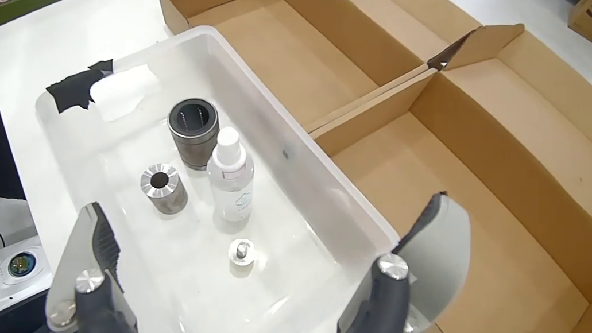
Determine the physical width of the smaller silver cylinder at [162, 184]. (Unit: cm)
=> 4
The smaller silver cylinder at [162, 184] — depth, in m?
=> 0.28
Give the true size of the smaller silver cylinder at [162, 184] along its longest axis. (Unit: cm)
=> 6
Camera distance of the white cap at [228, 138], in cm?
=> 19
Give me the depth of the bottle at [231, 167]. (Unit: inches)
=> 8
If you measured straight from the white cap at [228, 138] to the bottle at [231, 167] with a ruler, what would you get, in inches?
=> 1
